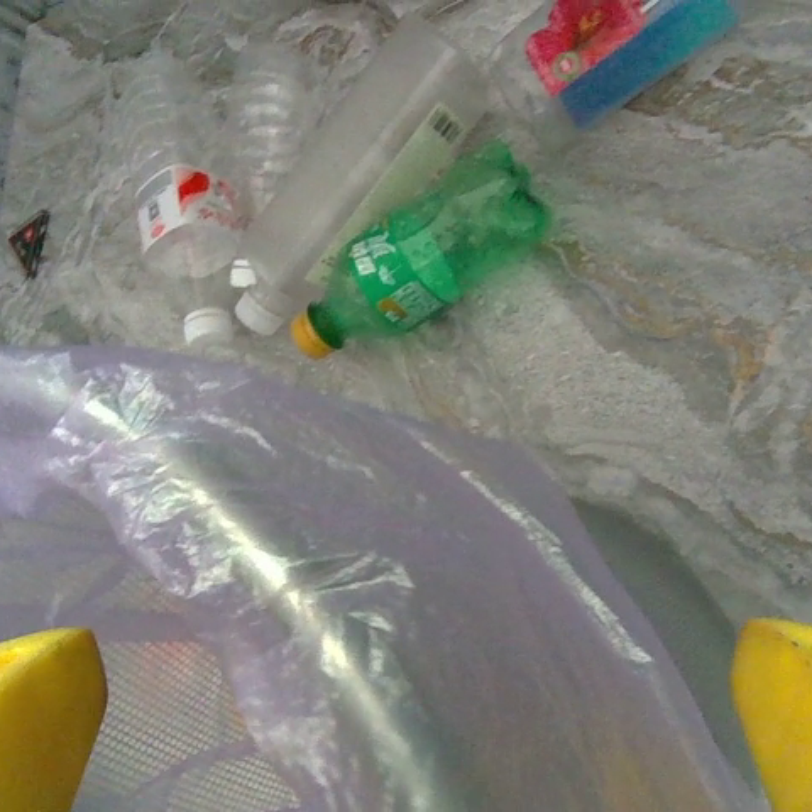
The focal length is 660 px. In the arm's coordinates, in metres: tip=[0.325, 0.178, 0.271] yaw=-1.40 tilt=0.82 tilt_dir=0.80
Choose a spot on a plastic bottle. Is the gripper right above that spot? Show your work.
Plastic bottle: at (400, 127)
Where the gripper would land: (708, 566)
Error right in the picture: about -0.124 m
Error up in the picture: about 0.235 m
Picture right, in the arm's axes = (cos(yaw), sin(yaw)) = (cos(-1.40), sin(-1.40)) = (0.170, -0.985)
Picture up, in the arm's axes = (-sin(yaw), cos(yaw)) = (0.985, 0.170)
Move = error right * picture right + error up * picture up = -0.124 * (0.170, -0.985) + 0.235 * (0.985, 0.170) = (0.210, 0.162) m
New position = tip + move = (0.325, 0.178) + (0.210, 0.162) = (0.535, 0.340) m
Distance to move = sqrt(0.210^2 + 0.162^2) = 0.265 m
Lined up (within 0.02 m)? 0.265 >= 0.02, so no
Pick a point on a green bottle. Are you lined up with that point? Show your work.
Green bottle: at (415, 263)
Where the gripper would land: (708, 566)
Error right in the picture: about -0.116 m
Error up in the picture: about 0.154 m
Picture right, in the arm's axes = (cos(yaw), sin(yaw)) = (cos(-1.40), sin(-1.40)) = (0.170, -0.985)
Picture up, in the arm's axes = (-sin(yaw), cos(yaw)) = (0.985, 0.170)
Move = error right * picture right + error up * picture up = -0.116 * (0.170, -0.985) + 0.154 * (0.985, 0.170) = (0.132, 0.140) m
New position = tip + move = (0.325, 0.178) + (0.132, 0.140) = (0.457, 0.318) m
Distance to move = sqrt(0.132^2 + 0.140^2) = 0.192 m
Lined up (within 0.02 m)? 0.192 >= 0.02, so no
